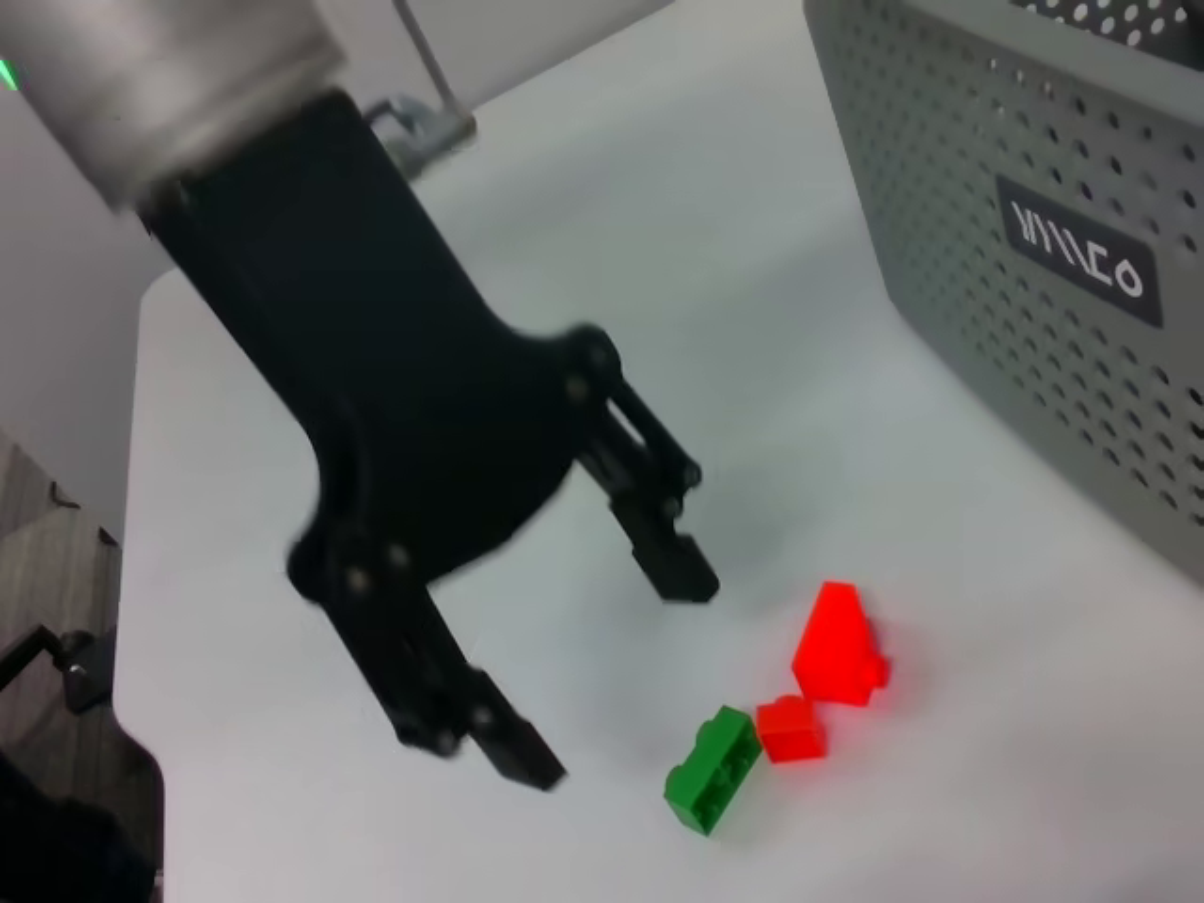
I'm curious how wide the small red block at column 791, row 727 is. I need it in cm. 1.7 cm
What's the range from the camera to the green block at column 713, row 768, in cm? 30.1 cm
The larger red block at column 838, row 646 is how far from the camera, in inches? 12.3 in
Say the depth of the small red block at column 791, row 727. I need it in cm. 30.1 cm
